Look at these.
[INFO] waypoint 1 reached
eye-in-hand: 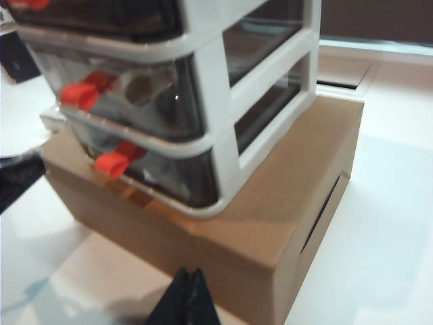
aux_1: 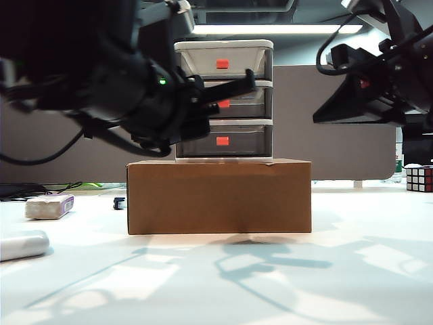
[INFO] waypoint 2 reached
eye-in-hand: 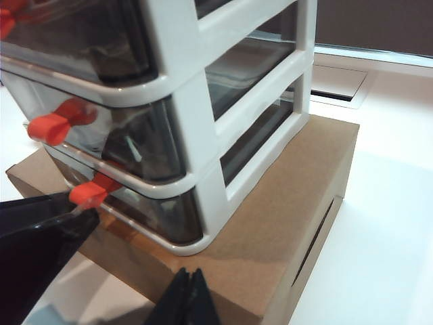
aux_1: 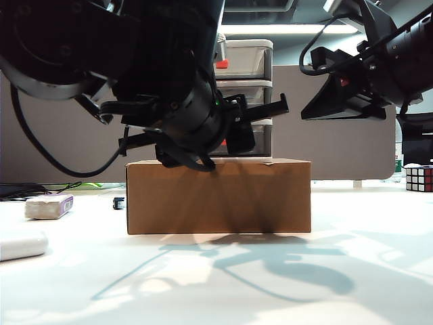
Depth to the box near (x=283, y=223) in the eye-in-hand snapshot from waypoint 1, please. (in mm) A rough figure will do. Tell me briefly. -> Estimated at 176 millimeters.
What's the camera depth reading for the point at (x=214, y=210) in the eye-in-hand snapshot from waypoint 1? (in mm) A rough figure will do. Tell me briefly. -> 185 millimeters.
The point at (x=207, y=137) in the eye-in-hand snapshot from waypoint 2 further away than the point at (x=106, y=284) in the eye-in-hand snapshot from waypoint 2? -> No
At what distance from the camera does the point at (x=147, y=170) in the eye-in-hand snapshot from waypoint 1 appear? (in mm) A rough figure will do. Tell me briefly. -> I'd say 195 millimeters.
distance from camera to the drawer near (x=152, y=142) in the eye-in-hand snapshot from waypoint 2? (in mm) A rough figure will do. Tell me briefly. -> Roughly 127 millimeters.
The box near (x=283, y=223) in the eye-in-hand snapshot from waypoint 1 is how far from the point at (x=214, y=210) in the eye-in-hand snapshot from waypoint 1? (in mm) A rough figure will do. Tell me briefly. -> It's about 41 millimeters.
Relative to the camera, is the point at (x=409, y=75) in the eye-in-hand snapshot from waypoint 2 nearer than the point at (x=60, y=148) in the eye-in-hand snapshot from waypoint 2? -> No
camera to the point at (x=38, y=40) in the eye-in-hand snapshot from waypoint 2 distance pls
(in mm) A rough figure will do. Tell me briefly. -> The depth is 124 millimeters.
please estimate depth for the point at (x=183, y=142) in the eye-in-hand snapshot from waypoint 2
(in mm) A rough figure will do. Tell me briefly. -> Somewhere near 129 millimeters.
